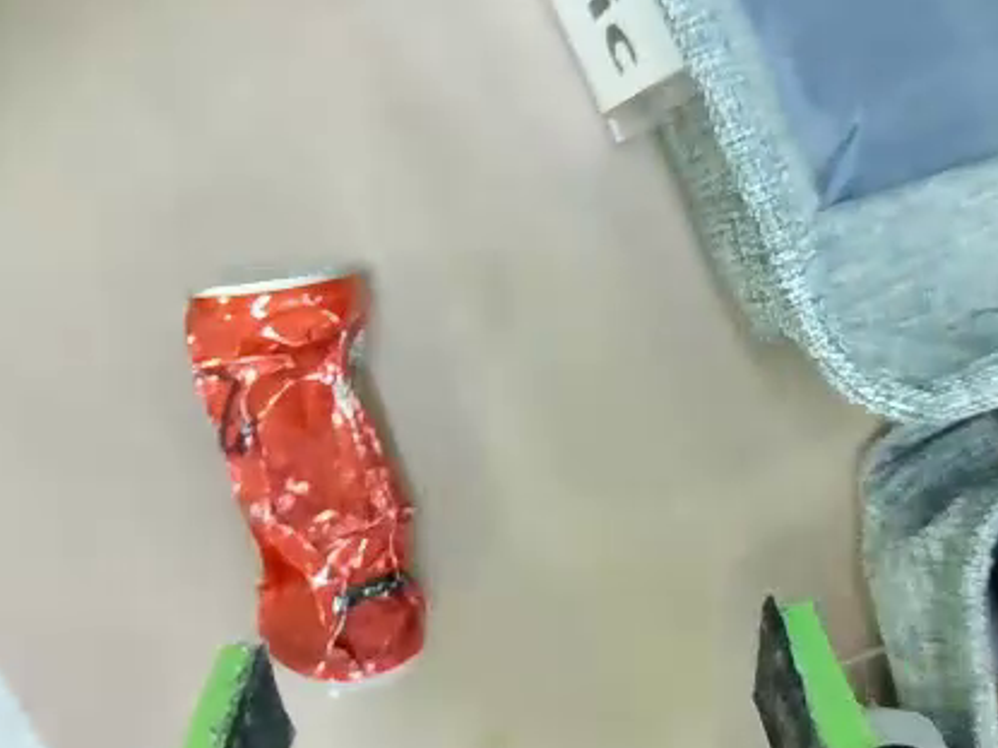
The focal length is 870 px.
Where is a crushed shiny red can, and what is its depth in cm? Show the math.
Location: (306, 472)
Edge pixels: (233, 495), (396, 463)
Size in pixels = √((396 - 233)² + (495 - 463)²) = 166 px
Real size ≈ 4.8 cm
Depth = focal length · real size / size in pixels = 870 · 4.8 / 166 = 25.2 cm
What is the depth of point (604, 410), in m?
0.269
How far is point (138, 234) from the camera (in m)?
0.273
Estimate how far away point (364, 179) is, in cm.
26.1
